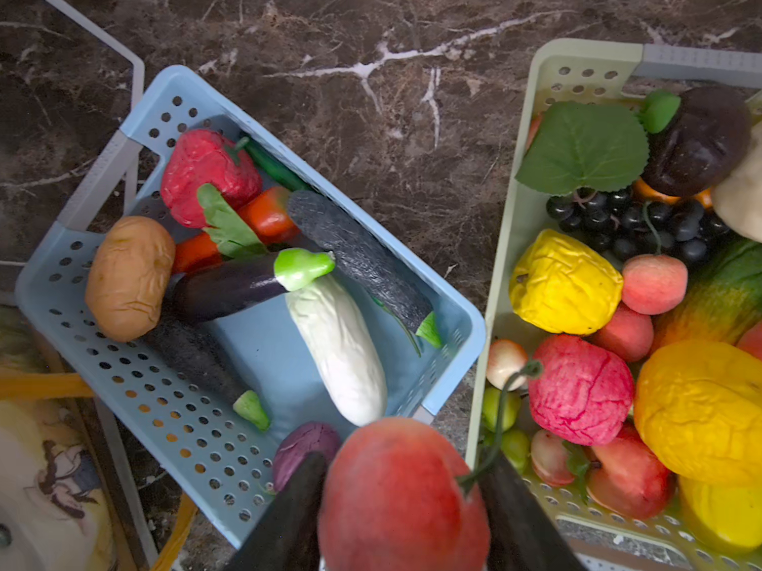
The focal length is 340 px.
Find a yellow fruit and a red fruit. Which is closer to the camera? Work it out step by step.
Yellow fruit: pixel (717, 413), depth ≈ 17.2 cm
Red fruit: pixel (400, 523), depth ≈ 6.6 cm
Depths: 6.6 < 17.2
Answer: red fruit
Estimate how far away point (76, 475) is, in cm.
24.5
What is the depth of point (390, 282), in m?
0.261
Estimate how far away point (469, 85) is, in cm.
30.8
